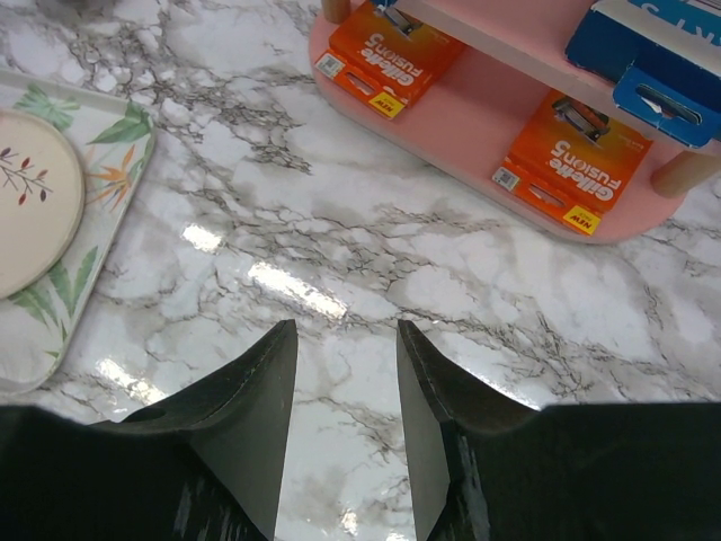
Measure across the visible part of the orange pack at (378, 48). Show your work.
Actual span: about 10.6 cm
Edges: (342, 23), (430, 85)
Span in the image = sqrt((430 - 342)^2 + (85 - 23)^2) = 108 px
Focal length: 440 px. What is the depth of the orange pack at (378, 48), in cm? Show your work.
Depth = focal length * actual span / span in the image = 440 * 10.6 / 108 = 43.2 cm
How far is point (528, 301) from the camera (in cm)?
40.8
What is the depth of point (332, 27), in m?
0.449
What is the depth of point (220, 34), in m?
0.490
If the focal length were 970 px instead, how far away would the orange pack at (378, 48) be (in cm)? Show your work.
Depth = focal length * actual span / span in the image = 970 * 10.6 / 108 = 95.2 cm
